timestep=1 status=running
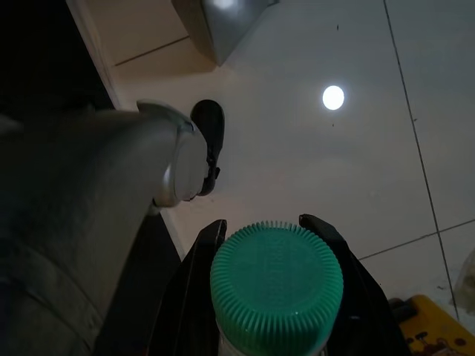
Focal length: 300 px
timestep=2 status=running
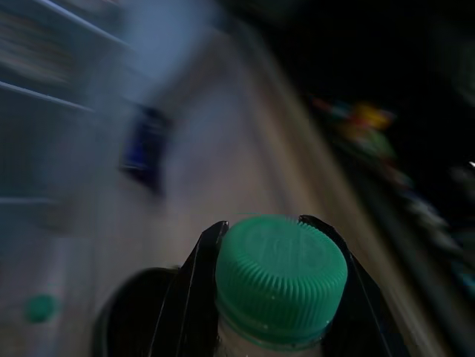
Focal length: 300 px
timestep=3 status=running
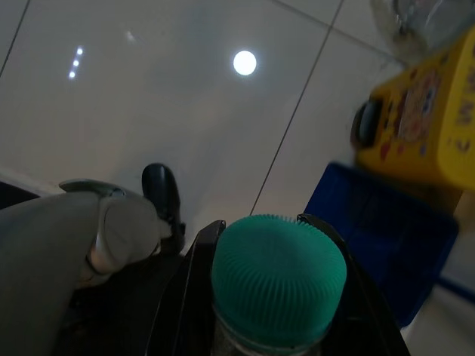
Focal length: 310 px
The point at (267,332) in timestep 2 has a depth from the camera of 6cm.
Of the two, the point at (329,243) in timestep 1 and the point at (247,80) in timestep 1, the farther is the point at (247,80) in timestep 1.
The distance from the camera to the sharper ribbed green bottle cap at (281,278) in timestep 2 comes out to 6cm.
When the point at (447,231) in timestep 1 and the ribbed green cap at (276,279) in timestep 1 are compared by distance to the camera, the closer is the ribbed green cap at (276,279) in timestep 1.
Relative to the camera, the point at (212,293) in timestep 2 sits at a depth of 7cm.
